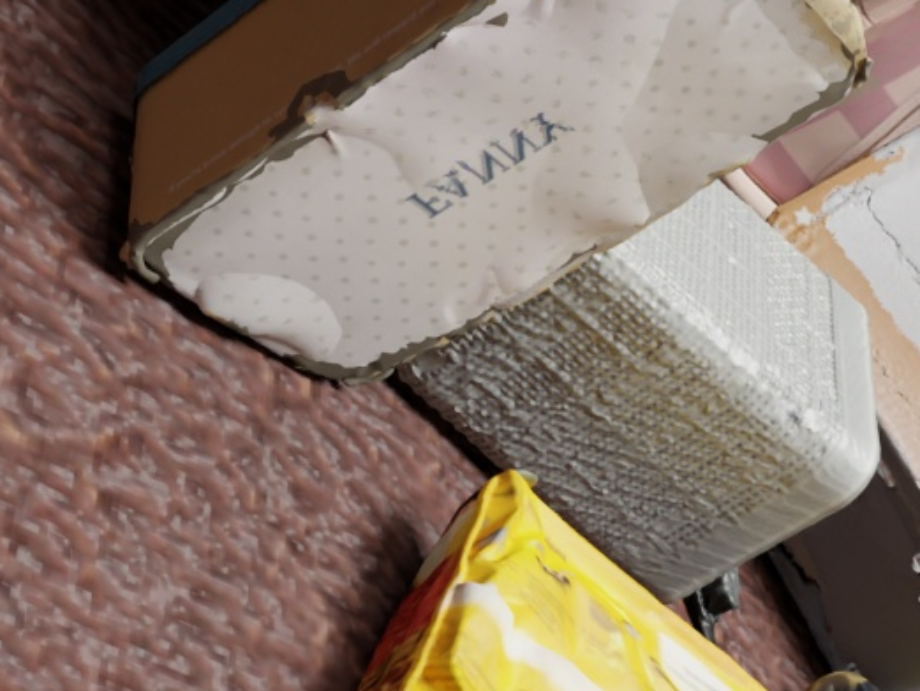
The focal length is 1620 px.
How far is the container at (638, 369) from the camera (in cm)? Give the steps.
Opposite edges: (538, 493), (860, 304)
Physical size ≈ 10.9 cm
Apparent size = √((860 − 538)² + (493 − 304)²) = 373 px
Depth = focal length × physical size ÷ apparent size = 1620 × 10.9 ÷ 373 = 47.3 cm
